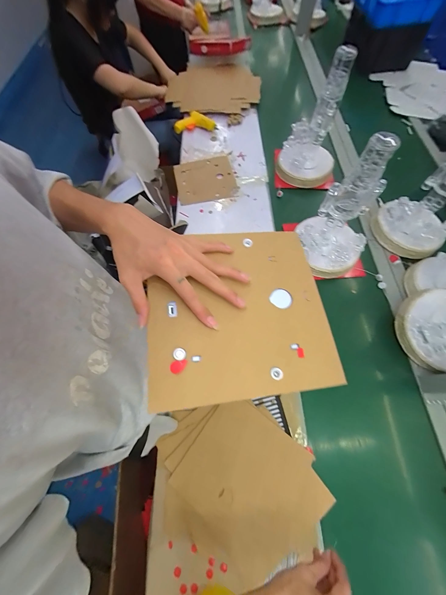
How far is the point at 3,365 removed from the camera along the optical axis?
15.1 cm

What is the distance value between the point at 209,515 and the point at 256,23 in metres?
3.118

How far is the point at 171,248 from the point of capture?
25.2 centimetres

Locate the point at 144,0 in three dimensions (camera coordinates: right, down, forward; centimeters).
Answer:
(-45.9, -173.6, 129.8)

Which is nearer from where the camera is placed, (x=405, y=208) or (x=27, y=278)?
(x=27, y=278)

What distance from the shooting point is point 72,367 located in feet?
0.718

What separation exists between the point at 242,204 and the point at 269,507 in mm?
859

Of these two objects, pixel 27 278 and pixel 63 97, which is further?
pixel 63 97

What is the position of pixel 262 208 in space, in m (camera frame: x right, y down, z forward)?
(0.145, -0.328, 0.814)

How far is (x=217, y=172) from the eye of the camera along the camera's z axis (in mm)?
887

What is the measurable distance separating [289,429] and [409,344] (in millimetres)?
370

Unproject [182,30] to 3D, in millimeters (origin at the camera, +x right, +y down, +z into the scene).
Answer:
(-242, -1583, 1317)

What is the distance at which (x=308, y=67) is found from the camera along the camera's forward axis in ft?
4.529

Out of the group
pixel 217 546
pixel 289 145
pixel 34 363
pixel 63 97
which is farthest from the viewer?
pixel 63 97

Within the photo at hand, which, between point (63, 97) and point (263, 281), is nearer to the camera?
point (263, 281)

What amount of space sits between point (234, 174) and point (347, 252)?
1.780 ft

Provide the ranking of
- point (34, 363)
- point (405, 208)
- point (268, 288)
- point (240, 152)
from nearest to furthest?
point (34, 363)
point (268, 288)
point (405, 208)
point (240, 152)

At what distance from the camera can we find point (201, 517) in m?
0.445

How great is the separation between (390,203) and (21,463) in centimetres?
98.6

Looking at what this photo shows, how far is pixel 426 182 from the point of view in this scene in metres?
0.618

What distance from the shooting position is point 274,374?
0.249 metres

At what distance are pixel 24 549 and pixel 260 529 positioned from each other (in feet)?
1.431

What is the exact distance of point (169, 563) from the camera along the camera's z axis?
429mm
